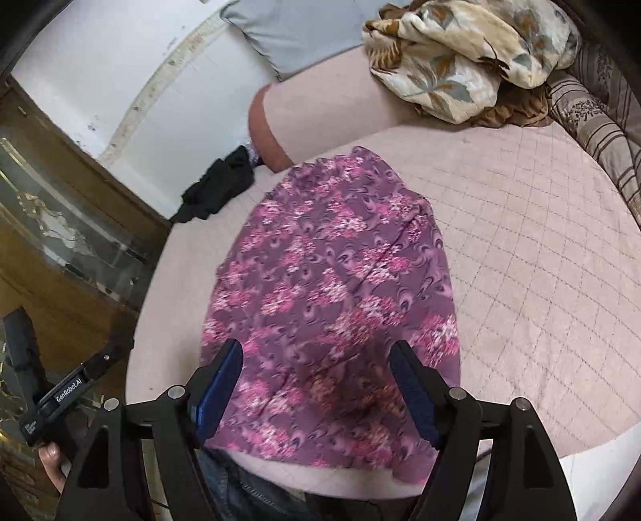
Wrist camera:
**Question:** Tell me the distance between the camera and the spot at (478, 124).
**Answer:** about 0.352 m

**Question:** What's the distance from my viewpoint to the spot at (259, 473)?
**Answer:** about 0.270 m

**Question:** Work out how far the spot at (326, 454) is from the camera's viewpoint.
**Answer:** about 0.234 m

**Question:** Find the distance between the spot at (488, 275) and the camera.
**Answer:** about 0.245 m

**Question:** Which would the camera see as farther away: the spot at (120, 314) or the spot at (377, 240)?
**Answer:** the spot at (120, 314)

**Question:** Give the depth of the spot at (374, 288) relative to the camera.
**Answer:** about 0.318 m

